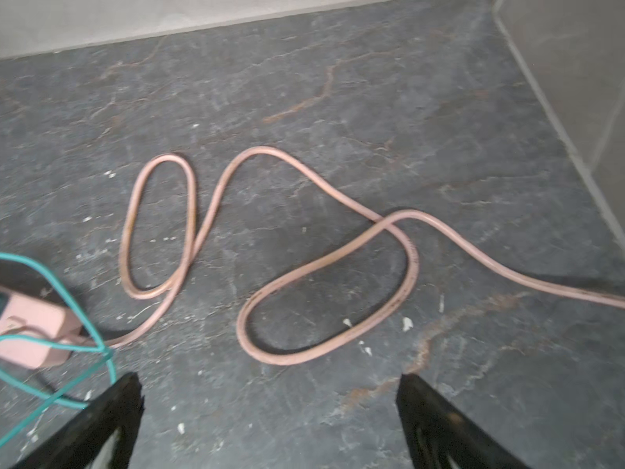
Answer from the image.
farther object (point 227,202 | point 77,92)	point 77,92
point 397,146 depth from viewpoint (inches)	11.6
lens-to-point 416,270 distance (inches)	9.5
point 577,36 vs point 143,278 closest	point 143,278
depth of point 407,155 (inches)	11.5
